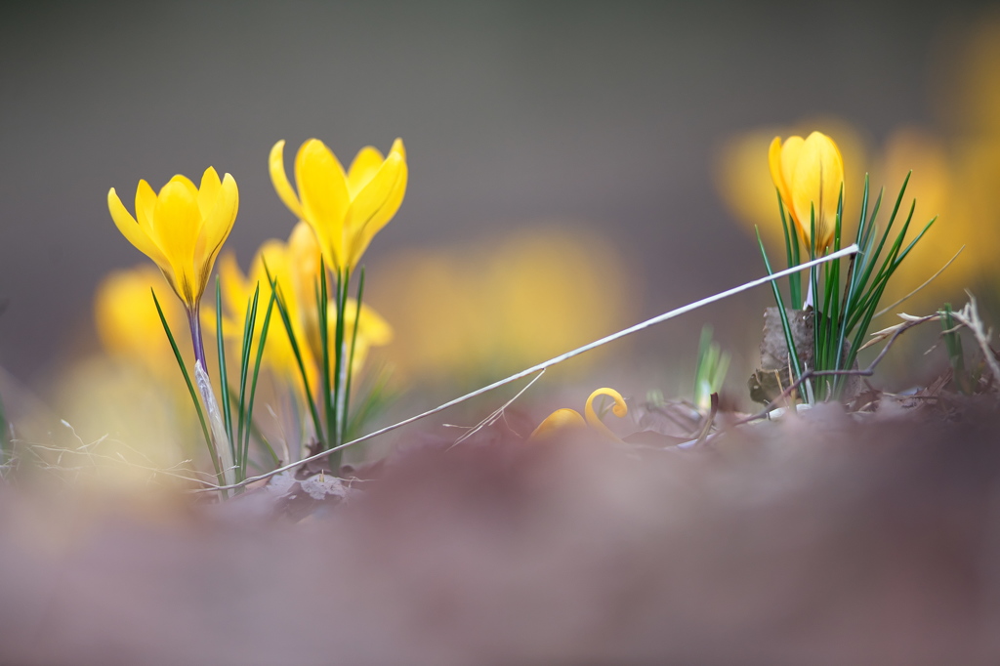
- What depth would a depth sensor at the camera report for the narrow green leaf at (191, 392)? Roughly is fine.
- It's about 21 cm away.
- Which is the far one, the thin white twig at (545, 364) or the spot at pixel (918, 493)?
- The thin white twig at (545, 364) sits farther back.
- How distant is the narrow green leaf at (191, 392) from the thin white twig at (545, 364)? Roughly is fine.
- 11 cm or so.
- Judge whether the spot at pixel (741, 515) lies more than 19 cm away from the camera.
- no
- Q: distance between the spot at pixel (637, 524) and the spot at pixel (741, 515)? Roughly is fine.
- They're about 2 cm apart.
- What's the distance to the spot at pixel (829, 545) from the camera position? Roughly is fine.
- It's 12 cm away.
